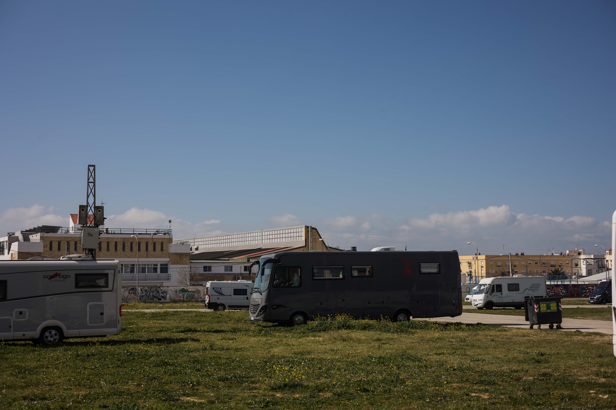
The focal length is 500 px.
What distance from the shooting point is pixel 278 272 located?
69.2 ft

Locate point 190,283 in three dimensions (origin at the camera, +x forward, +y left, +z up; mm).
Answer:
(72375, 17090, -11538)

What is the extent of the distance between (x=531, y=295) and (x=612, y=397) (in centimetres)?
3441

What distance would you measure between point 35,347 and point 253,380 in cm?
890

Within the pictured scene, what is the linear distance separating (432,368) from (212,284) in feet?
92.6

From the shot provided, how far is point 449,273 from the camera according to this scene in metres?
22.5

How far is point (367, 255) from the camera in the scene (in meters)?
22.1

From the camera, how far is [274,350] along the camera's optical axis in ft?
46.4

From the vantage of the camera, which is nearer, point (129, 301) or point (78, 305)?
point (78, 305)

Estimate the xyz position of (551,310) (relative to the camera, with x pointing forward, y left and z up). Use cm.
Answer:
(1992, -979, -426)

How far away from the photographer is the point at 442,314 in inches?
872

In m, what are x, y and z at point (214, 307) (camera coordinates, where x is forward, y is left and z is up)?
(36.94, 6.97, -7.67)

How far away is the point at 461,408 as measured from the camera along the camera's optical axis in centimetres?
746

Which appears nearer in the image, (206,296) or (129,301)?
(206,296)

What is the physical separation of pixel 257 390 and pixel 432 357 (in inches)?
206

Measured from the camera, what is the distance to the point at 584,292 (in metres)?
63.0

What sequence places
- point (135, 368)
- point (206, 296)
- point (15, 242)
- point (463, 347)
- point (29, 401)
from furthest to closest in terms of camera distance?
1. point (15, 242)
2. point (206, 296)
3. point (463, 347)
4. point (135, 368)
5. point (29, 401)

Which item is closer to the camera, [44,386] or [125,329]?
[44,386]

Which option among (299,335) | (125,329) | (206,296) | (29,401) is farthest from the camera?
(206,296)

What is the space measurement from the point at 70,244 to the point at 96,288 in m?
59.9

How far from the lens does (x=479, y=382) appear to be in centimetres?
921

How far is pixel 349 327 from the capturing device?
1917cm

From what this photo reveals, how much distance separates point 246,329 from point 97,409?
13.6 metres
